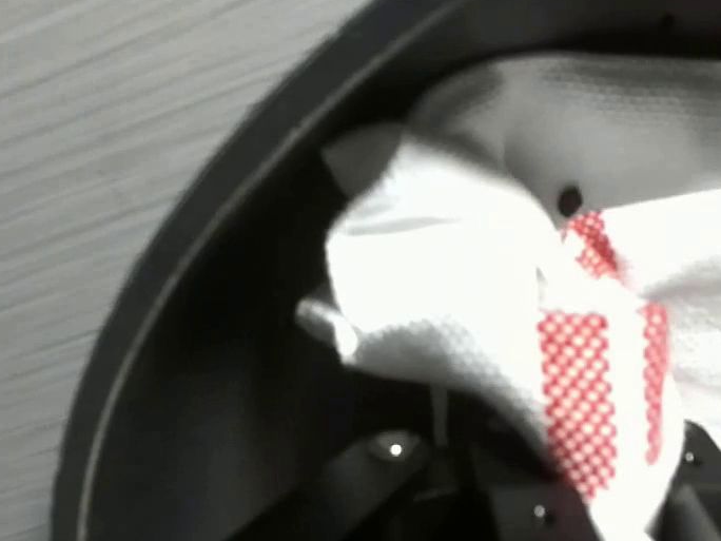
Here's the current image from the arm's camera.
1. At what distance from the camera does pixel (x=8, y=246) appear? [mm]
176 mm
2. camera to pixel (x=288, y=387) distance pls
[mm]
184 mm
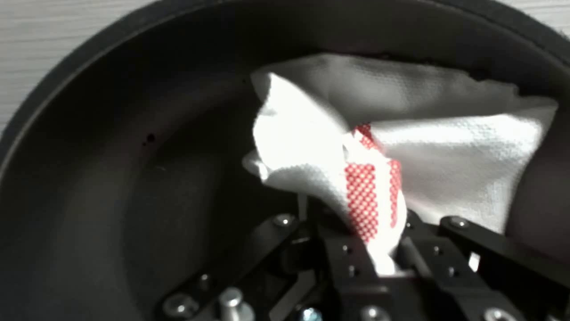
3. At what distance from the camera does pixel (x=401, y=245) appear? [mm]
110 mm
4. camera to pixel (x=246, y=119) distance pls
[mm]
169 mm
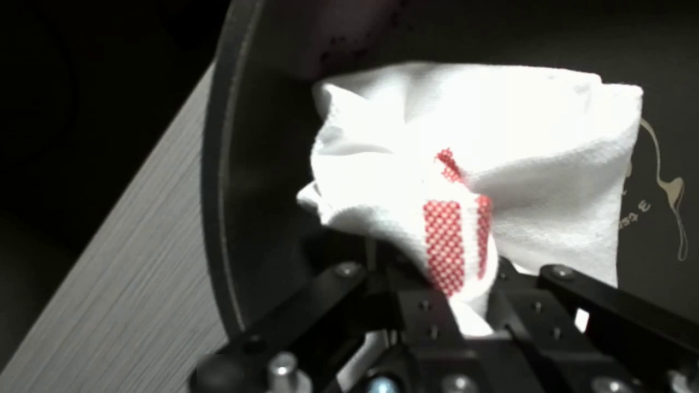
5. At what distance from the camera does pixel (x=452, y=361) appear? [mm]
77 mm
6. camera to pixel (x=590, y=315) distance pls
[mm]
110 mm
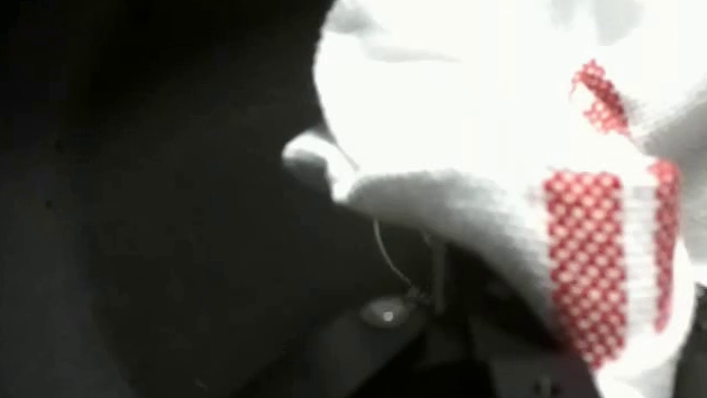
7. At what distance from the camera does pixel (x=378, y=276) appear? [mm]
252 mm
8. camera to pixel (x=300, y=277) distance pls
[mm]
252 mm
